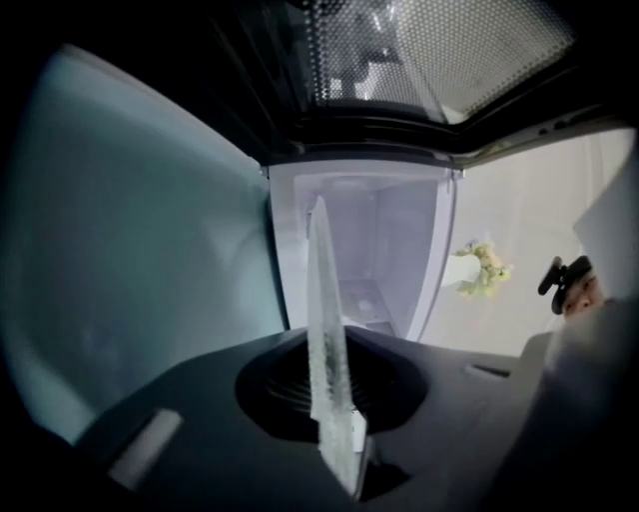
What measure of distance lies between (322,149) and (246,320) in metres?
0.17

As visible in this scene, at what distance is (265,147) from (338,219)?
0.32 meters

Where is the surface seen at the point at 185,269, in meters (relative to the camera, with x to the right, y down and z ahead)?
(-0.078, 0.009, 0.068)

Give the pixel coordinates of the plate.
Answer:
(322, 299)

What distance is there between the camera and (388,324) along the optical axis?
11.32 inches

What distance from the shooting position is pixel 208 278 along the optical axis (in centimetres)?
8.7

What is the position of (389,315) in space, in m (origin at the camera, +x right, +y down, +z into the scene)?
(0.149, 0.136, 0.301)

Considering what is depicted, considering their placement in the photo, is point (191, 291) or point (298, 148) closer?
point (191, 291)

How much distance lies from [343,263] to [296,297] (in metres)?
0.27

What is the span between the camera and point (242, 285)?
126 millimetres

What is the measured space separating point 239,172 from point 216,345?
0.14 meters

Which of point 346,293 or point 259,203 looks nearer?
point 259,203

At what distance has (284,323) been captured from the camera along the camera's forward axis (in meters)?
0.23

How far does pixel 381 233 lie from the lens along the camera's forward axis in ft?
1.20

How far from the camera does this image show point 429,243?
0.580 feet

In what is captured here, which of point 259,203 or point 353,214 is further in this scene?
point 353,214

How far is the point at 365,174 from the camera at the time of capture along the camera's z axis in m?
0.15

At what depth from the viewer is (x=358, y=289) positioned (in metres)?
0.40
